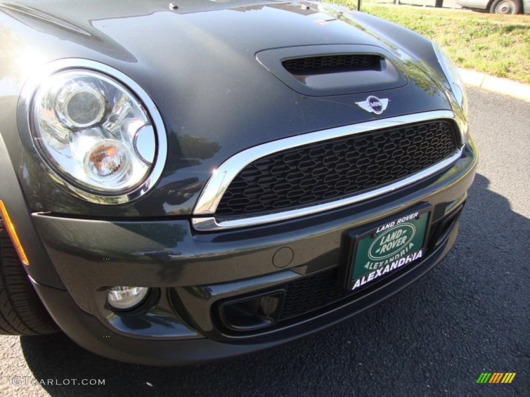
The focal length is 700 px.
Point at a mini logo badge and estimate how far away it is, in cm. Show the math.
Pixel: (373, 105)
Edges: (355, 104), (387, 105)
Size in the image = √((387 − 355)² + (105 − 104)²) = 32 px
True size ≈ 9.5 cm
Distance = focal length × true size / size in the image = 700 × 9.5 / 32 = 207.8 cm
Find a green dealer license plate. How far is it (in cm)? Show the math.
Pixel: (388, 248)
Edges: (347, 282), (429, 216)
Size in the image = √((429 − 347)² + (282 − 216)²) = 105 px
True size ≈ 32.2 cm
Distance = focal length × true size / size in the image = 700 × 32.2 / 105 = 214.7 cm
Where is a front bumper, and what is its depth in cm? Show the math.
Pixel: (224, 272)
Edges: (49, 307), (456, 225)
Size in the image = √((456 − 49)² + (307 − 225)²) = 415 px
True size ≈ 113.5 cm
Distance = focal length × true size / size in the image = 700 × 113.5 / 415 = 191.4 cm
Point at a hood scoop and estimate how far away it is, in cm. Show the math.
Pixel: (333, 69)
Edges: (258, 60), (402, 74)
Size in the image = √((402 − 258)² + (74 − 60)²) = 145 px
True size ≈ 44.9 cm
Distance = focal length × true size / size in the image = 700 × 44.9 / 145 = 216.8 cm
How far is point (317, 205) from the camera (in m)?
1.944
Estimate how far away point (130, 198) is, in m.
1.776
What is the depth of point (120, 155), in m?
1.799
